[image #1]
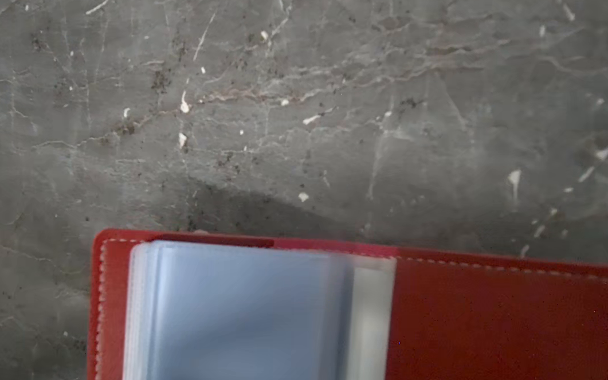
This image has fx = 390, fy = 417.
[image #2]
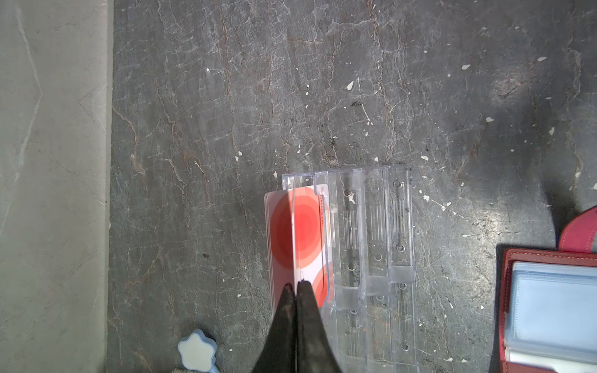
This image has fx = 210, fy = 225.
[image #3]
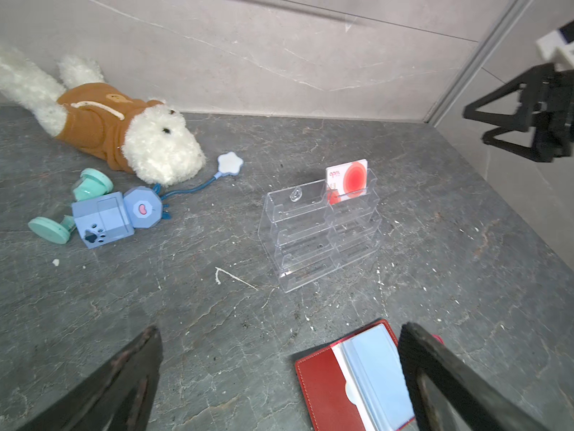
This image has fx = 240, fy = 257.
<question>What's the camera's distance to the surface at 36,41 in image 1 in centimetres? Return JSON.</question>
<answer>{"value_cm": 17.8}</answer>
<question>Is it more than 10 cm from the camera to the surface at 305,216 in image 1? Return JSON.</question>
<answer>{"value": true}</answer>
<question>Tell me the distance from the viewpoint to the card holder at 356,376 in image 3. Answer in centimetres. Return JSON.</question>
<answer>{"value_cm": 31.2}</answer>
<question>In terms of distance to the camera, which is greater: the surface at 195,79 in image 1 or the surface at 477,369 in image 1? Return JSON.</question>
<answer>{"value": "surface at 195,79 in image 1"}</answer>
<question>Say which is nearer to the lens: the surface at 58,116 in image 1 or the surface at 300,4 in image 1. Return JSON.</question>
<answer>{"value": "surface at 300,4 in image 1"}</answer>
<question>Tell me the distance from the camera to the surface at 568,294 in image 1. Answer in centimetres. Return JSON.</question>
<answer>{"value_cm": 9.3}</answer>
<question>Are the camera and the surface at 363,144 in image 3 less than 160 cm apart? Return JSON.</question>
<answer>{"value": true}</answer>
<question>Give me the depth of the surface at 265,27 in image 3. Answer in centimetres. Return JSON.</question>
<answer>{"value_cm": 48.8}</answer>
